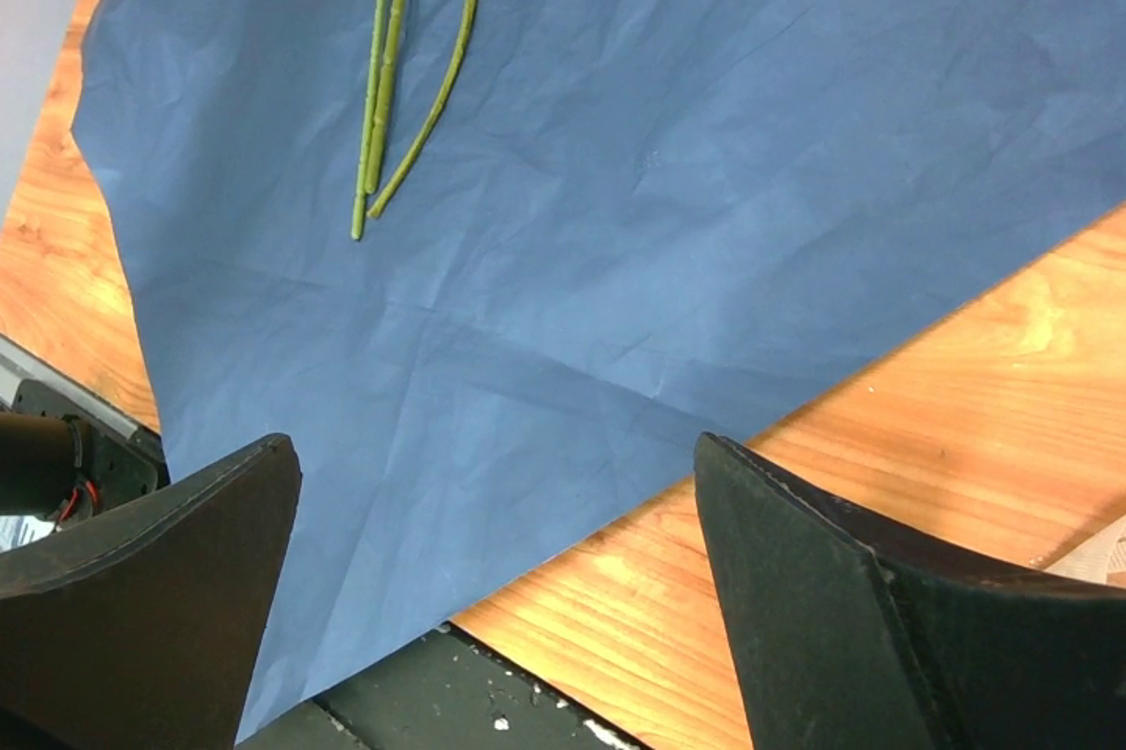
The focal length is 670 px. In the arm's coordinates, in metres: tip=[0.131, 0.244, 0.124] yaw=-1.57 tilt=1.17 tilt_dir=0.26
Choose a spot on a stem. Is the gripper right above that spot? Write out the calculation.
Stem: pixel (463, 32)
Going straight down, the gripper lands at: (641, 477)
Offset right in the image ≈ -0.077 m
Offset up in the image ≈ 0.217 m
Image right, in the arm's axes = (cos(yaw), sin(yaw)) = (cos(-1.57), sin(-1.57)) = (0.001, -1.000)
Image up, in the arm's axes = (-sin(yaw), cos(yaw)) = (1.000, 0.001)
Move = offset right · image right + offset up · image up = -0.077 · (0.001, -1.000) + 0.217 · (1.000, 0.001) = (0.217, 0.077) m
Target = tip + move = (0.131, 0.244) + (0.217, 0.077) = (0.348, 0.321) m
Distance to move = √(0.217² + 0.077²) = 0.230 m
Lined up (within 0.02 m)? 0.230 ≥ 0.02, so no
